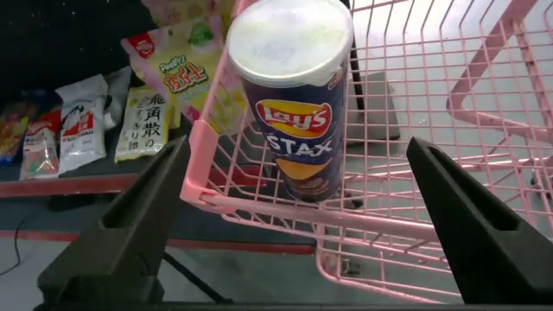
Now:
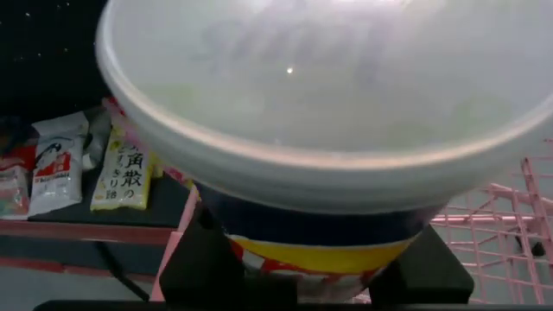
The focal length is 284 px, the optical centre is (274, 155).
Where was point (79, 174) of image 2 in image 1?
[102, 131]
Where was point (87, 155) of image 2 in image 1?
[108, 114]
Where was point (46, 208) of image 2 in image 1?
[74, 165]
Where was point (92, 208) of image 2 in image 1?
[116, 160]
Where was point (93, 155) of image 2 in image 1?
[114, 115]
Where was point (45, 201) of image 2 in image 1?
[73, 158]
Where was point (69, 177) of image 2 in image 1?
[93, 134]
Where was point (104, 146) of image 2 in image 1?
[123, 106]
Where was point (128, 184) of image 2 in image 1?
[148, 135]
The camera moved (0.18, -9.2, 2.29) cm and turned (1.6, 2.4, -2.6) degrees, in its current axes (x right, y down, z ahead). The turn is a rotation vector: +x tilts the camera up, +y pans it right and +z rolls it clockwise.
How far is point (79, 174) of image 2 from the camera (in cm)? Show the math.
Same point in image 1: (102, 131)
Lens distortion: small
Without the rotation = (102, 131) rotated by (-1.6, -2.4, 2.6) degrees = (87, 130)
Parallax in y = 130 − 174 = -44 px
Pixels from centre = 130 − 155 = -25 px
Depth = (focal length × move down − pixels from centre × move ahead) / parallax = (284 × (-9.2) − (-25) × 2.29) / (-44) = (-2612.8 − (-57.25)) / (-44) = -2555.55 / (-44) = 58.1 cm
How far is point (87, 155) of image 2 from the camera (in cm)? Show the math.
Same point in image 1: (108, 114)
Lens distortion: small
Without the rotation = (108, 114) rotated by (-1.6, -2.4, 2.6) degrees = (94, 113)
Parallax in y = 113 − 155 = -42 px
Pixels from centre = 113 − 155 = -42 px
Depth = (focal length × move down − pixels from centre × move ahead) / parallax = (284 × (-9.2) − (-42) × 2.29) / (-42) = (-2612.8 − (-96.18)) / (-42) = -2516.62 / (-42) = 59.9 cm
